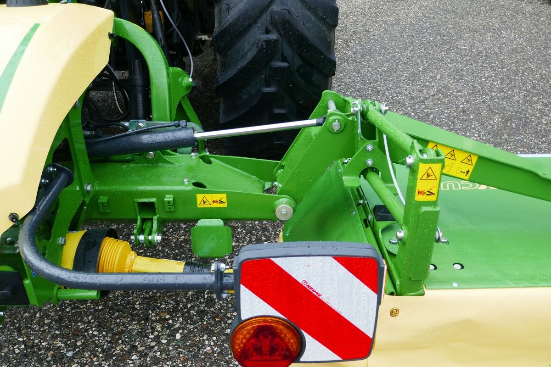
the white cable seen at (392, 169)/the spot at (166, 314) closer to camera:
the white cable seen at (392, 169)
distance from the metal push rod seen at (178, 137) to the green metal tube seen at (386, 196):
0.78 metres
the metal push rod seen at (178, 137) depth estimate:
2.52 metres
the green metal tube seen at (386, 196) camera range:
2.16 metres
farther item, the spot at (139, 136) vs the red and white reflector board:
the spot at (139, 136)
